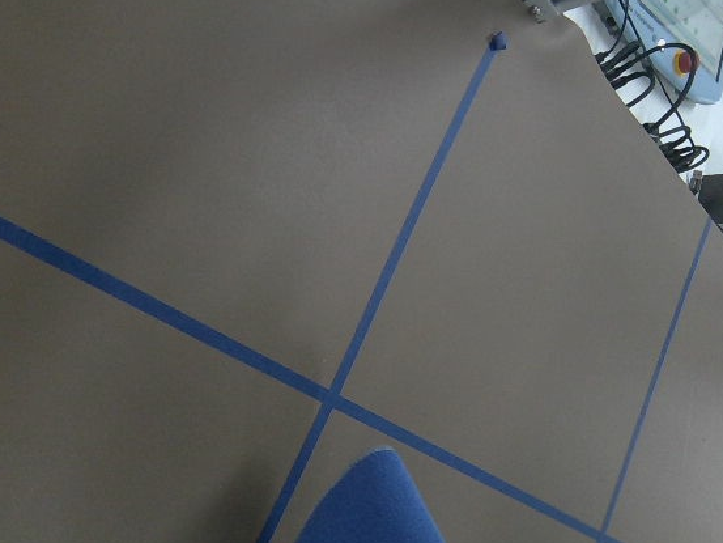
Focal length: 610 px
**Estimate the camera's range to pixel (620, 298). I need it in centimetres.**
I'd say 64.0 cm.

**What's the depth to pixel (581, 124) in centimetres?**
Somewhere near 58.6 cm.

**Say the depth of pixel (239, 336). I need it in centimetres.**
That's 39.1 cm.

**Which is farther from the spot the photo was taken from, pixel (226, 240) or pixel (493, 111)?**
Pixel (493, 111) is farther.

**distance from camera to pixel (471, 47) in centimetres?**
Approximately 49.7 cm.

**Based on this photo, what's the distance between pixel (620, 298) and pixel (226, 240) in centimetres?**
Somewhere around 44.2 cm.

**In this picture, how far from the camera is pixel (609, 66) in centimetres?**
Close to 71.1 cm.

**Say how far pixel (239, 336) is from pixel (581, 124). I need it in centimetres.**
About 39.4 cm.

